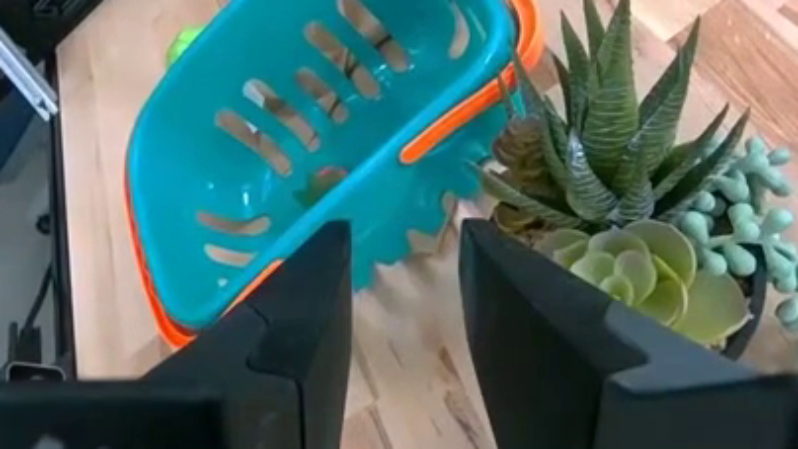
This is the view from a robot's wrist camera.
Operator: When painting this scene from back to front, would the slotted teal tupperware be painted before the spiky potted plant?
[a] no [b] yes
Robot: b
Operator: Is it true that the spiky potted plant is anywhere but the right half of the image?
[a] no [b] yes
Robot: a
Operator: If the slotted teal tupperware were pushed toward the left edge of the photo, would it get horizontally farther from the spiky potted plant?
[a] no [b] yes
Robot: b
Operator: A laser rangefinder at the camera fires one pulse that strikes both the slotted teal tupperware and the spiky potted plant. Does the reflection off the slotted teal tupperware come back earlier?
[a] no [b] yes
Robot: a
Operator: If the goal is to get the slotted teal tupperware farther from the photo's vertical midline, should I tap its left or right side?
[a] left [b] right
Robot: b
